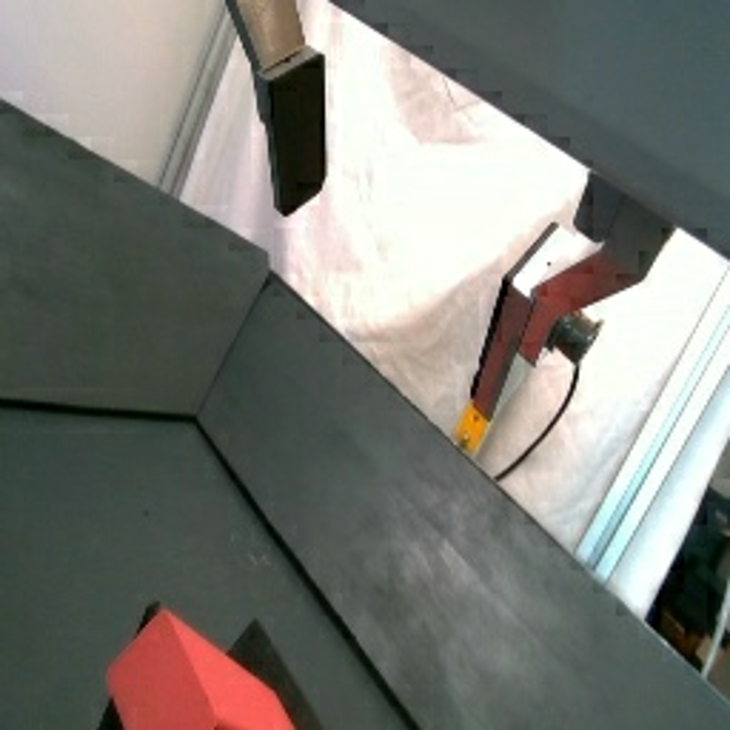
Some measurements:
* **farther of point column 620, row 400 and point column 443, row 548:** Point column 620, row 400.
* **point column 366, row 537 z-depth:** 46 centimetres.
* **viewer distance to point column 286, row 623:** 38 centimetres.
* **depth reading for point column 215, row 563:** 39 centimetres.
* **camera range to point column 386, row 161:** 72 centimetres.
